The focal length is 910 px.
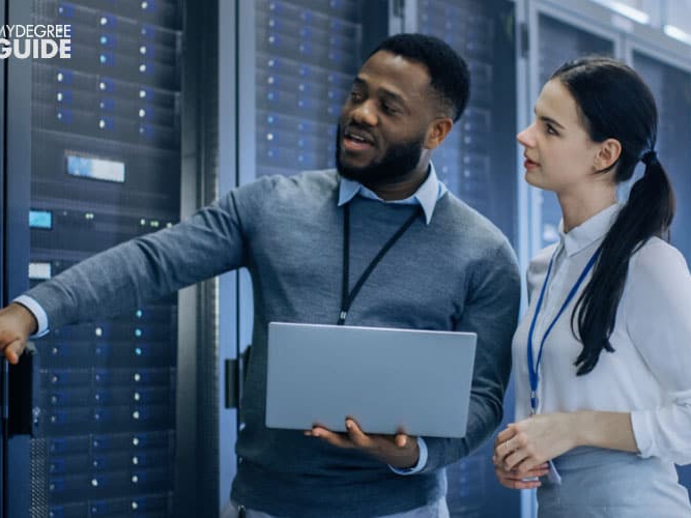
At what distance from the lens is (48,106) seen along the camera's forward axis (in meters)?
2.04

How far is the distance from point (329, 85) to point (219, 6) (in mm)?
547

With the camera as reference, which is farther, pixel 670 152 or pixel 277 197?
pixel 670 152

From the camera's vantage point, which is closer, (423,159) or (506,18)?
(423,159)

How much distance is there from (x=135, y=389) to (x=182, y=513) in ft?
1.14

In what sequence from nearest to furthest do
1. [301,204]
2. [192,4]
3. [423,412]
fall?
[423,412]
[301,204]
[192,4]

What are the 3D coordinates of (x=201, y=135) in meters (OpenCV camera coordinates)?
(-0.37, -0.32, 2.33)

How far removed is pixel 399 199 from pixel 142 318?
2.55ft

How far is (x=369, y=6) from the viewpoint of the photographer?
2935mm

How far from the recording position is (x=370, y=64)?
186 cm

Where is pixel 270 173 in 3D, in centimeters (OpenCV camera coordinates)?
(-21, -24, 255)

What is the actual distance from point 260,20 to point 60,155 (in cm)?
78

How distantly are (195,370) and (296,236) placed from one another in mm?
708

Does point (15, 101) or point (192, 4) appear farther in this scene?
point (192, 4)

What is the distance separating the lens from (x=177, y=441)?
2.29 metres

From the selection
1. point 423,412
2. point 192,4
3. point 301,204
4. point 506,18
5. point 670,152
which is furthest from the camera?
point 670,152

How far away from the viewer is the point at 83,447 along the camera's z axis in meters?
2.13

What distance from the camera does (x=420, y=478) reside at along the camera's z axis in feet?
5.72

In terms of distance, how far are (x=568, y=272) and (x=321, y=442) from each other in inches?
21.7

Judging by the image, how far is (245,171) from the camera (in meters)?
2.36

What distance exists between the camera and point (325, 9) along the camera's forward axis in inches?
110

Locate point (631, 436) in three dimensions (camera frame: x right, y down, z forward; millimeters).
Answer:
(475, 295, 1521)

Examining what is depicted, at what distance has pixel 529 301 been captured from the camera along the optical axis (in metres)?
1.78
